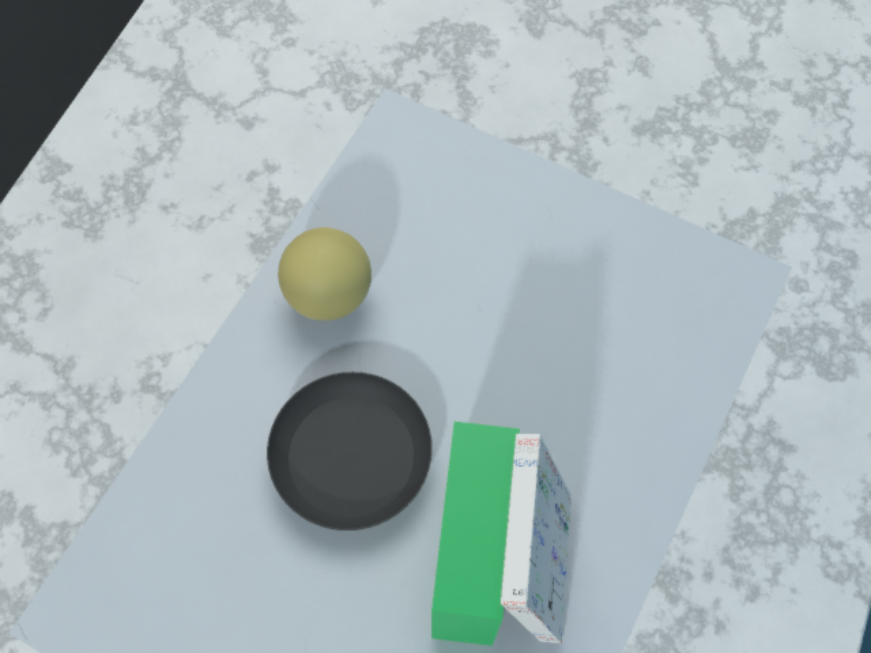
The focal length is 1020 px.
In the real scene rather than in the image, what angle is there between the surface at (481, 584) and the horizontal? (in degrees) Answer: 0 deg
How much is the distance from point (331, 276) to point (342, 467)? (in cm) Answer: 13.1 cm
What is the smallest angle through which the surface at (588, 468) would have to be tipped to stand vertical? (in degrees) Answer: 90 deg
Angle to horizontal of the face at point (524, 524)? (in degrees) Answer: 15 deg
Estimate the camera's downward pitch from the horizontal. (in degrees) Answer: 65 deg
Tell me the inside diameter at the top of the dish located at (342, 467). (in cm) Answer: 10.9 cm
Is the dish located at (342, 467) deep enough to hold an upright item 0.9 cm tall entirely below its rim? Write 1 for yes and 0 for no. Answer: 1
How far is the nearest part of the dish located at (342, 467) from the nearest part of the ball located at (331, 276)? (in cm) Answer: 4.0 cm
